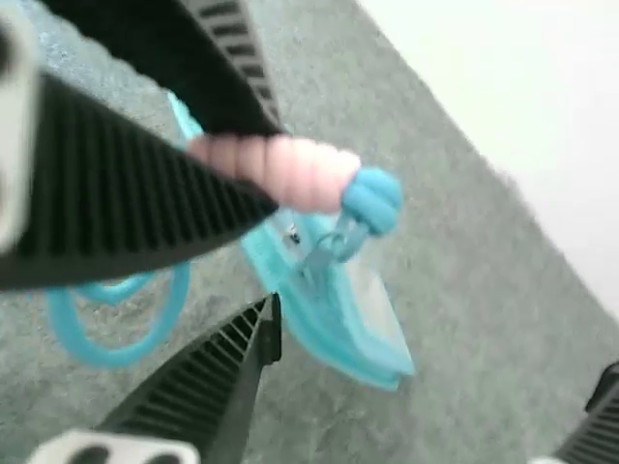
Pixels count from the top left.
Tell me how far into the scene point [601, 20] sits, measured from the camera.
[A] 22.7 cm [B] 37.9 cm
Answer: B
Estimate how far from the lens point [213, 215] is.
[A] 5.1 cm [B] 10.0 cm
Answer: B
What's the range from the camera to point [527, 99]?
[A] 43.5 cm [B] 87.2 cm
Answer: A
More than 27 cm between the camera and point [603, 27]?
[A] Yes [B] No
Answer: A
